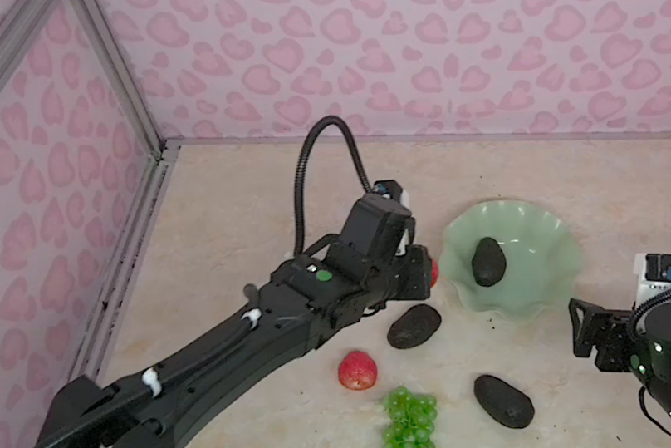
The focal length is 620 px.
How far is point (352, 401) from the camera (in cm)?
89.6
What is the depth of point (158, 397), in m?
0.457
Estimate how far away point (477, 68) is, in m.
1.145
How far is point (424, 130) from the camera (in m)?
1.256
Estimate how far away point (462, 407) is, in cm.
89.2
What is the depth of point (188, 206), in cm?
114.3
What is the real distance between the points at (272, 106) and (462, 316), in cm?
55.5
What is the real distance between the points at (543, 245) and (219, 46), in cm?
66.4
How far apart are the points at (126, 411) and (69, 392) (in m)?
0.045
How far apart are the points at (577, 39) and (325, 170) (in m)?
0.523
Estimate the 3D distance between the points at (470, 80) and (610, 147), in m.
0.313
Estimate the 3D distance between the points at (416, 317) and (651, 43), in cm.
64.0
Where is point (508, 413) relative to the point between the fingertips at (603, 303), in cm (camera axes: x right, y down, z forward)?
-11.7, 15.5, 3.9
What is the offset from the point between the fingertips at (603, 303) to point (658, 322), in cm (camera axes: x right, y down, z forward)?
-0.5, -1.7, -19.7
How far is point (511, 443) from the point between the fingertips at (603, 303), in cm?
23.8
